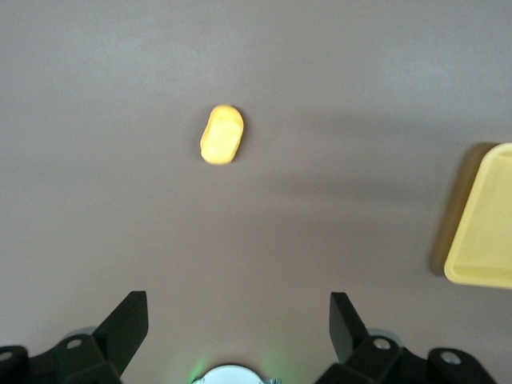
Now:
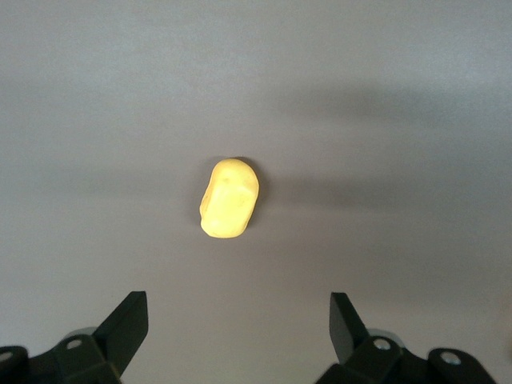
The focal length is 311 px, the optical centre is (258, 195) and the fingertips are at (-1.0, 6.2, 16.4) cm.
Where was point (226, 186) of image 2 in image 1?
[221, 122]
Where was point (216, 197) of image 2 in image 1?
[213, 130]
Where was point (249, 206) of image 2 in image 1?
[236, 137]
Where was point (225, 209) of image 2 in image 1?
[219, 138]
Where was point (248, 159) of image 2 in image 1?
[237, 108]
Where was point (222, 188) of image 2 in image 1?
[218, 123]
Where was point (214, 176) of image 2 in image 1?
[212, 115]
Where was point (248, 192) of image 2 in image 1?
[236, 127]
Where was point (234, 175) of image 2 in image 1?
[226, 114]
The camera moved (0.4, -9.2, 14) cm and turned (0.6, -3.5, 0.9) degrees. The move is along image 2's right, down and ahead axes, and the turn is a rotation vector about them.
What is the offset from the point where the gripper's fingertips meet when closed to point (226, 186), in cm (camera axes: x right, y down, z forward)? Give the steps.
Match in image 1: (221, 122)
Lens distortion: small
With the camera's turn undone = (221, 122) rotated by (-0.6, 3.5, -0.9) degrees = (239, 126)
Parallax in y = 126 - 186 = -60 px
Pixels from centre = 126 - 195 = -69 px
Depth = (focal length × move down - pixels from centre × move ahead) / parallax = (311 × (-9.2) - (-69) × 14) / (-60) = (-2861.2 - (-966)) / (-60) = -1895.2 / (-60) = 31.6 cm
Right of the camera = (x - centre x) × depth / focal length = (226 - 258) × 31.6 / 311 = -3.3 cm
Down from the camera = (y - centre y) × depth / focal length = (186 - 195) × 31.6 / 311 = -0.9 cm
Offset = (right, down, depth) - fingertips = (-3.3, -0.9, 31.6) - (-1.0, 6.2, 16.4) = (-2.3, -7.1, 15.2) cm
Would the fingertips close on that exact spot? no
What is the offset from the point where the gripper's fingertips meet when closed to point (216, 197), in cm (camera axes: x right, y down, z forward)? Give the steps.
Match in image 1: (213, 130)
Lens distortion: small
With the camera's turn undone = (213, 130) rotated by (-0.6, 3.5, -0.9) degrees = (231, 134)
Parallax in y = 134 - 197 = -63 px
Pixels from centre = 134 - 195 = -61 px
Depth = (focal length × move down - pixels from centre × move ahead) / parallax = (311 × (-9.2) - (-61) × 14) / (-63) = (-2861.2 - (-854)) / (-63) = -2007.2 / (-63) = 31.9 cm
Right of the camera = (x - centre x) × depth / focal length = (216 - 258) × 31.9 / 311 = -4.3 cm
Down from the camera = (y - centre y) × depth / focal length = (197 - 195) × 31.9 / 311 = 0.2 cm
Offset = (right, down, depth) - fingertips = (-4.3, 0.2, 31.9) - (-1.0, 6.2, 16.4) = (-3.3, -6.0, 15.5) cm
Would the fingertips close on that exact spot? no
